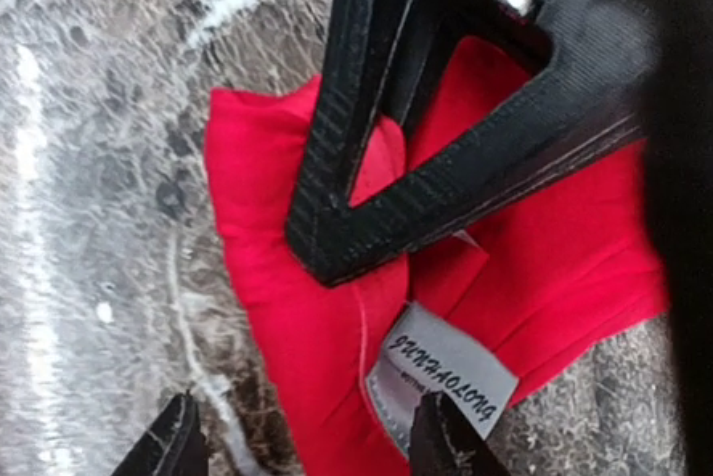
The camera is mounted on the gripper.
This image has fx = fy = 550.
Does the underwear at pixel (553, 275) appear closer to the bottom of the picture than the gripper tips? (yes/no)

No.

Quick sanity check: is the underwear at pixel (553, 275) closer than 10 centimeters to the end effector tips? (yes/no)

Yes.

